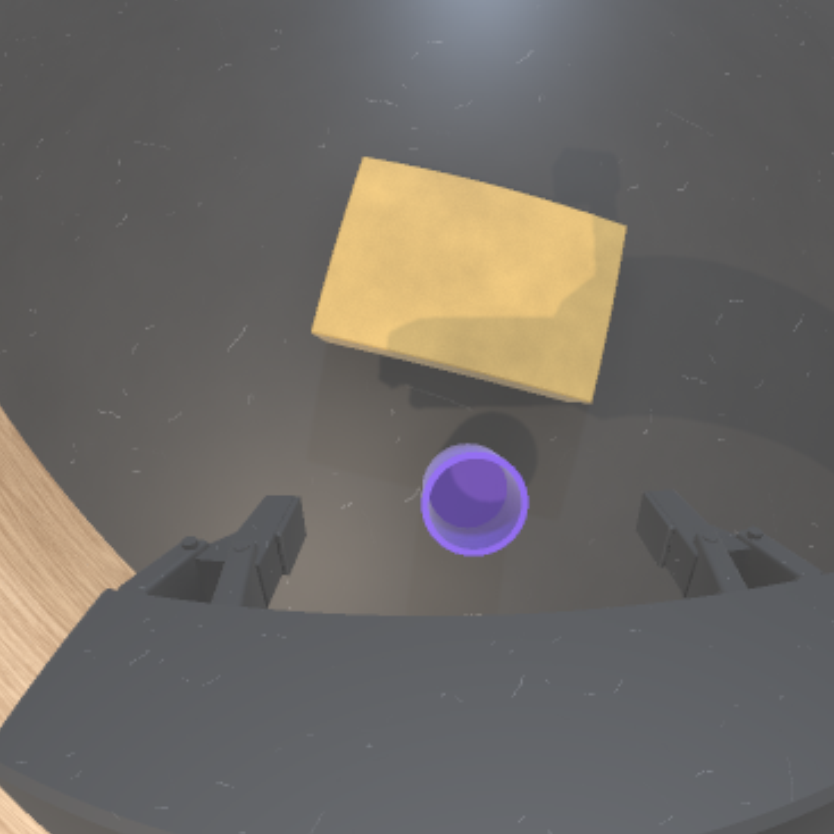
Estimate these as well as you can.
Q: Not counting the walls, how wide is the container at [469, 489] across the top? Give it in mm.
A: Approx. 44 mm.
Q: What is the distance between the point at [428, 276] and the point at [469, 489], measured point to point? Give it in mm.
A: Approx. 116 mm.
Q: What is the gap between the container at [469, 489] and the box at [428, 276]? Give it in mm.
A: Approx. 35 mm.
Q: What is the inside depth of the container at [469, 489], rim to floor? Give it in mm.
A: Approx. 40 mm.
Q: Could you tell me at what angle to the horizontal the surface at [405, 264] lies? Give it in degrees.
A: Approx. 0 deg.
